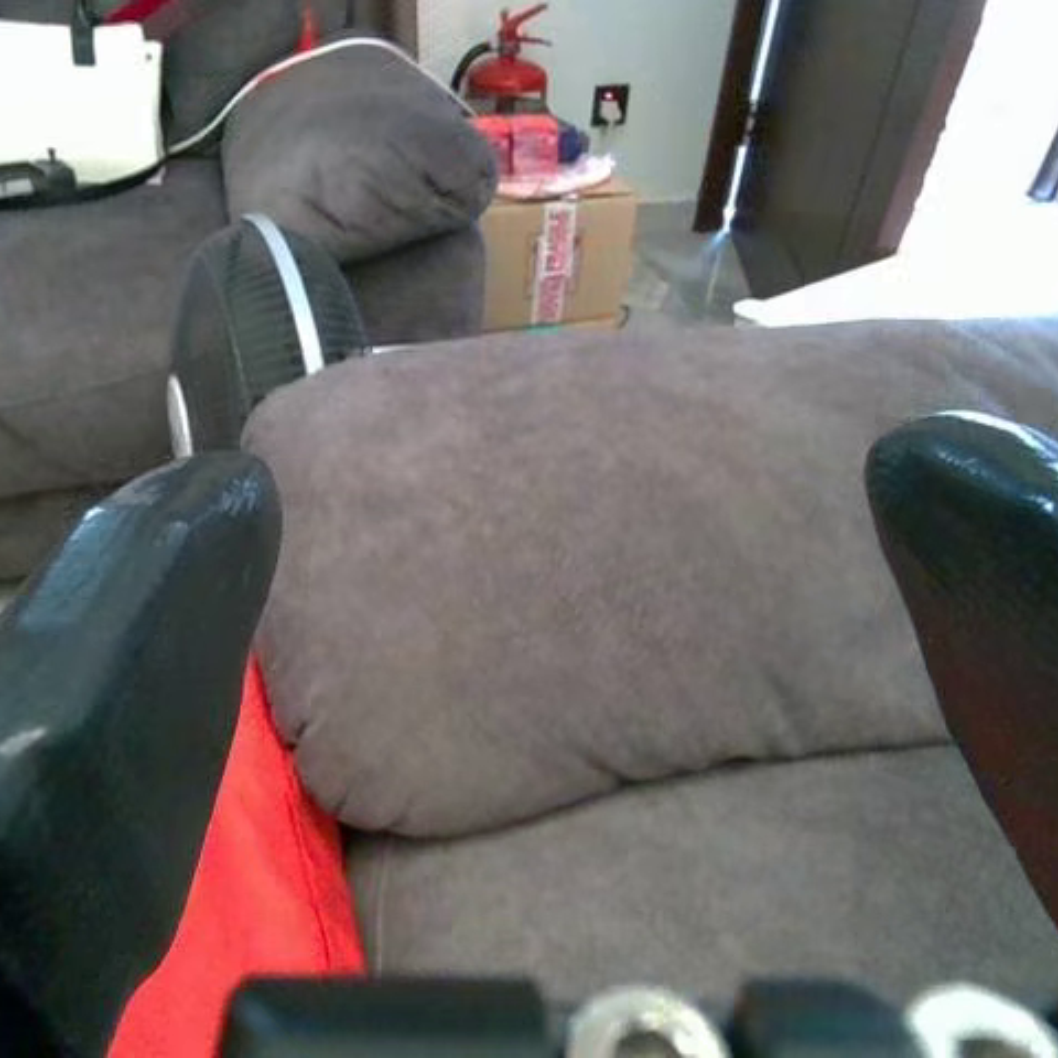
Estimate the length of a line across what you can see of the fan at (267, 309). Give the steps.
Actual size ≈ 17.7 cm
Edge pixels: (168, 383), (333, 261)
Apparent size = √((333 - 168)² + (383 - 261)²) = 205 px
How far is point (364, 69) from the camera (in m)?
1.08
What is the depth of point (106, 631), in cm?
6.3
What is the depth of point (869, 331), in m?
0.58
